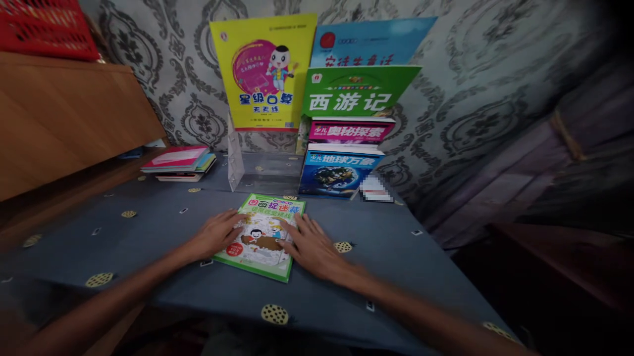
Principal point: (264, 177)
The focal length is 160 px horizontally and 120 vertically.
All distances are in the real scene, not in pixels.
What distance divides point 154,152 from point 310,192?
711 mm

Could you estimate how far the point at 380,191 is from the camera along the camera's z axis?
18.39 inches

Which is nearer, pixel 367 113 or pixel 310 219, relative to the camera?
pixel 367 113

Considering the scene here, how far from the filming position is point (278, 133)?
674 millimetres

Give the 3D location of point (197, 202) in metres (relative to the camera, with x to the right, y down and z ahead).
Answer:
(-0.199, 0.098, 0.465)

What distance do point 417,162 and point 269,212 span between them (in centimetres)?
76.8

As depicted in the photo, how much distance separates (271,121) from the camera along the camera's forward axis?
16.26 inches

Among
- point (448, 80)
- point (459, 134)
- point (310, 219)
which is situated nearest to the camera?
point (310, 219)

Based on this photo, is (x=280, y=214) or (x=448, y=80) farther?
(x=448, y=80)

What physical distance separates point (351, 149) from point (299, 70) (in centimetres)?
23.5

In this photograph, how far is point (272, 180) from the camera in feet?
1.691

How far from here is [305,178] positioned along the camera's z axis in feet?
1.330

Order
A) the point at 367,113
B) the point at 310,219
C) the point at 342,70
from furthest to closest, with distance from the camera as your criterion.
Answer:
1. the point at 310,219
2. the point at 367,113
3. the point at 342,70

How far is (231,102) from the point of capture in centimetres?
38.4

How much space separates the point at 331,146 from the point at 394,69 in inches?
6.90

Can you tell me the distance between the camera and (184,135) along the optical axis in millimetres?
759

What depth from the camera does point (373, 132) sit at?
0.312m

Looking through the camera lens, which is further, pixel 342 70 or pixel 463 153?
pixel 463 153

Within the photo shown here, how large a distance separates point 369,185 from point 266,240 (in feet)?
1.373

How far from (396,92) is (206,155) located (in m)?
0.595

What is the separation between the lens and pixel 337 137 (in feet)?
1.097

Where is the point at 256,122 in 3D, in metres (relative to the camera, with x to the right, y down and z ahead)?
(-0.020, -0.197, 0.422)

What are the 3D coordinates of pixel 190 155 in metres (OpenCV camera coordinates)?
(-0.274, -0.109, 0.585)
